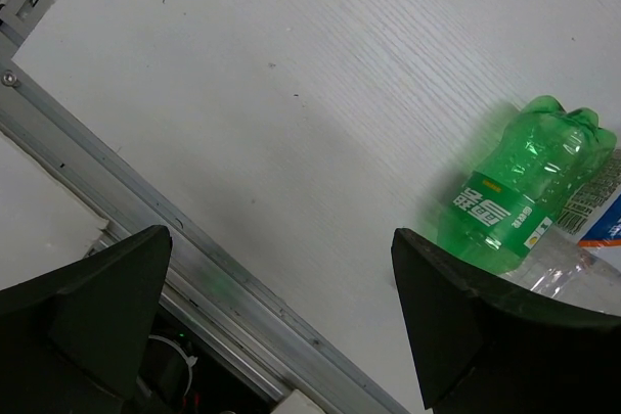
Question: Swiping the green bottle at 551,150 away from the gripper: left or right, from the camera's view?
Answer: right

Question: If a marble started at the green bottle at 551,150 and rolled straight toward the right edge of the photo, would it cross the photo's centre line?
Answer: no

